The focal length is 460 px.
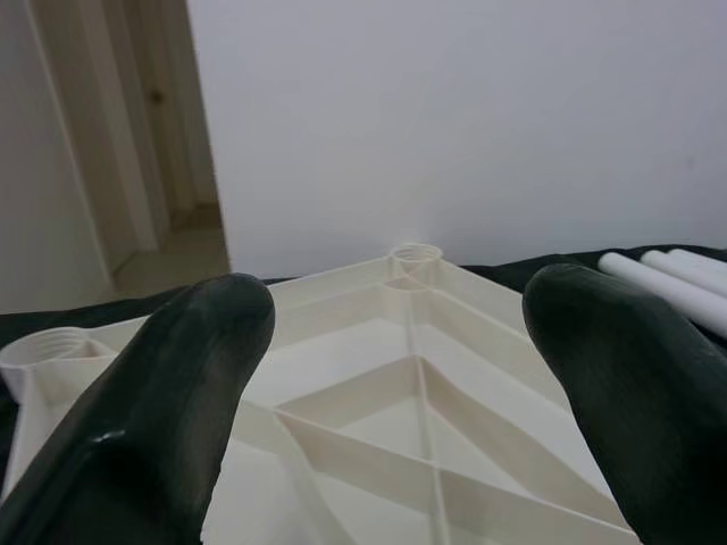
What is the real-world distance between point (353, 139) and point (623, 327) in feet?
1.294

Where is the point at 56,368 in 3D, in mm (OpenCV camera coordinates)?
(-189, 59, 280)

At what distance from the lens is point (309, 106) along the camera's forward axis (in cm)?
42.2

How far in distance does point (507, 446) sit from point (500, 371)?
8.1cm

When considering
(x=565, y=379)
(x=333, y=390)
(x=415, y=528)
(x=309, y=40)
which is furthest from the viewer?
(x=309, y=40)

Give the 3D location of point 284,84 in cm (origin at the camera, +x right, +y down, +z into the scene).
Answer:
(-7.5, -16.6, 41.2)

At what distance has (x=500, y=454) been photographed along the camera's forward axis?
0.242m

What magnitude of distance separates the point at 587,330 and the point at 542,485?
0.176 meters

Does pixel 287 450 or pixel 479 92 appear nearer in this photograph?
pixel 287 450

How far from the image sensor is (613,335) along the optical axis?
72 millimetres

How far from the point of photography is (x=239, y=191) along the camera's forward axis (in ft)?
1.445

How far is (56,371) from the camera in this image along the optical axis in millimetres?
279

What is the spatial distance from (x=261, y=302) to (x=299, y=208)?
367mm

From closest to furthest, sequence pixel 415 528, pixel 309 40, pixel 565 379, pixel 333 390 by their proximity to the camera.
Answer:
pixel 565 379, pixel 415 528, pixel 333 390, pixel 309 40

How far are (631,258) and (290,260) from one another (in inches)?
14.47

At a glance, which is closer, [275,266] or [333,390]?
[333,390]

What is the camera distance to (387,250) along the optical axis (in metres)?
0.476

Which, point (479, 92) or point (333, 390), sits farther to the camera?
point (479, 92)

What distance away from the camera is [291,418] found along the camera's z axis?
9.09 inches

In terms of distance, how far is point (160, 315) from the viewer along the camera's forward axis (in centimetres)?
7.1

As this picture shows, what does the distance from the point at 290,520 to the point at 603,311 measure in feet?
0.599

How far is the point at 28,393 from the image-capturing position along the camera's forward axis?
264 millimetres

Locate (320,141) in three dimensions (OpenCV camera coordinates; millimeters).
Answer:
(-45, -121, 434)
